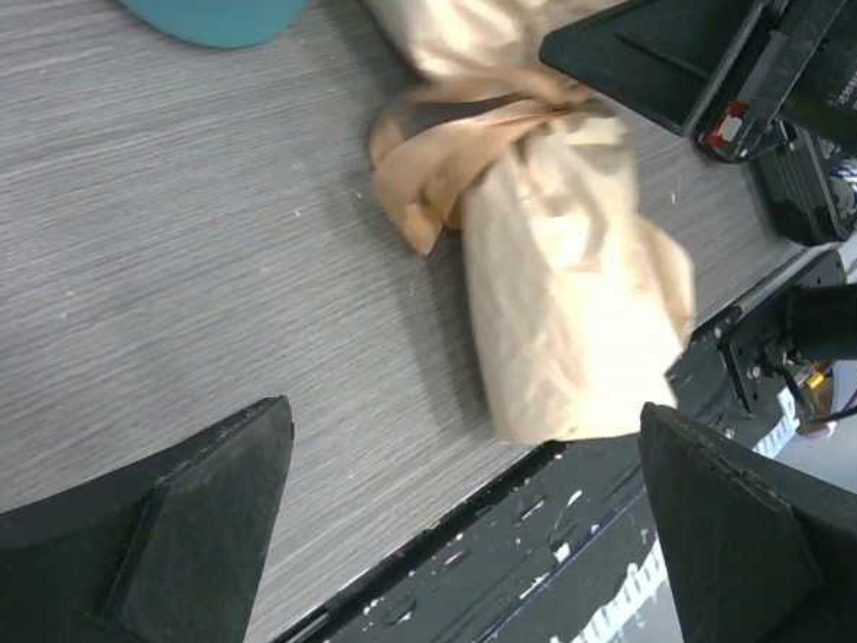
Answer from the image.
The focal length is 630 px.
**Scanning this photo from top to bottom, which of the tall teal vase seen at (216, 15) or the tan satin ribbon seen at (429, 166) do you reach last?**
the tan satin ribbon

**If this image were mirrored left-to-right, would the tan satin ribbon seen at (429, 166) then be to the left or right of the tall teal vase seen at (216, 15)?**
left

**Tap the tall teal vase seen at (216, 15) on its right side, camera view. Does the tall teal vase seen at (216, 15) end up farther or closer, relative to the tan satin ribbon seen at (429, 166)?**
farther

